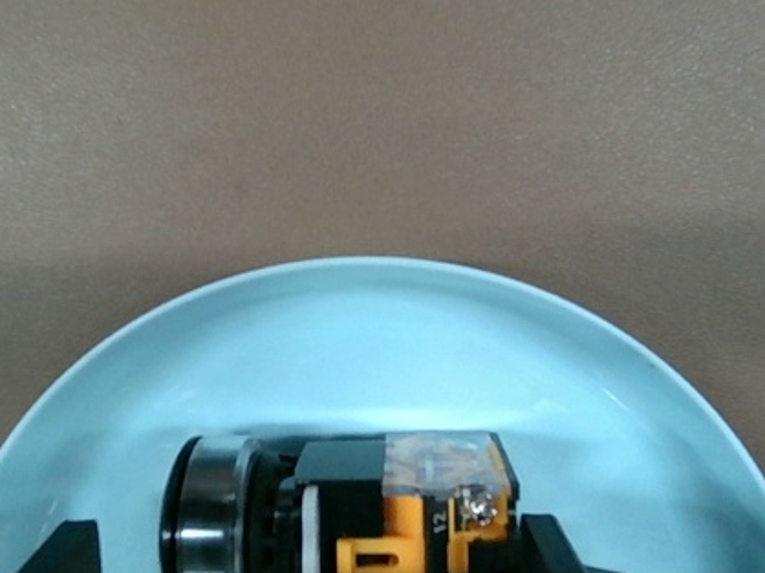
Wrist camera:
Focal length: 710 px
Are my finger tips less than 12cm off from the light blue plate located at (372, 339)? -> yes
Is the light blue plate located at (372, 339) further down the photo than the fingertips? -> no
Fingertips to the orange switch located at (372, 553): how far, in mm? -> 39mm
